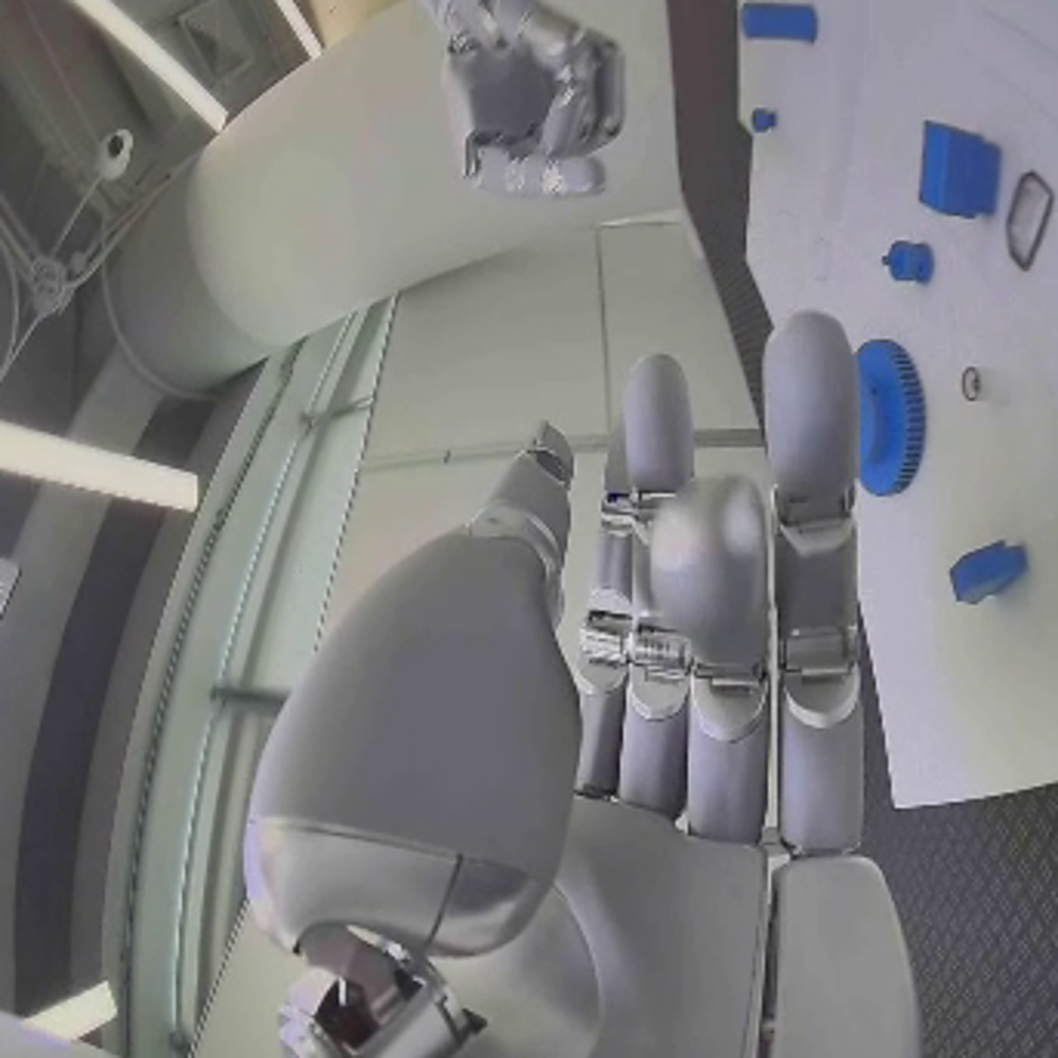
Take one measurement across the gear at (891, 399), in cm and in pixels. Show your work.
True size: about 5.6 cm
Edges: (890, 340), (894, 491)
Size in pixels = sqrt((894 - 890)^2 + (491 - 340)^2) = 151 px
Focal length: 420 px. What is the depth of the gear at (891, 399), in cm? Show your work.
Distance = focal length * true size / size in pixels = 420 * 5.6 / 151 = 15.6 cm
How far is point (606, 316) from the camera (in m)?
1.270
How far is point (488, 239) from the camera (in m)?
1.392
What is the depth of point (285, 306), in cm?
142.2
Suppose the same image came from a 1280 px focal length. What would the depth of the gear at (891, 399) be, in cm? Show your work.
Distance = focal length * true size / size in pixels = 1280 * 5.6 / 151 = 47.5 cm
